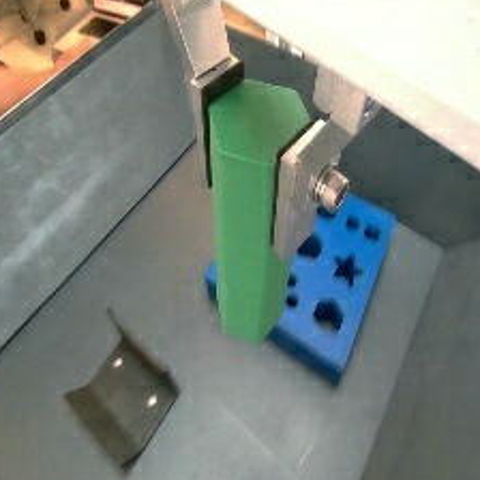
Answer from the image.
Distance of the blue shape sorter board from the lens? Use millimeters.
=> 511 mm.
